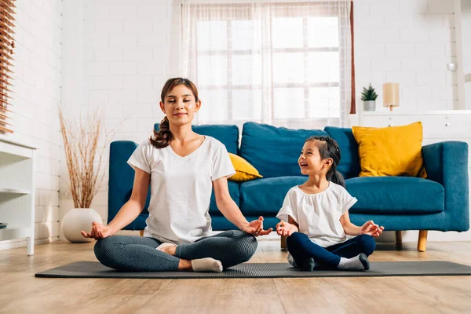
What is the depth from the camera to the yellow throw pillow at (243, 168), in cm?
361.1
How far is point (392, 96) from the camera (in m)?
4.840
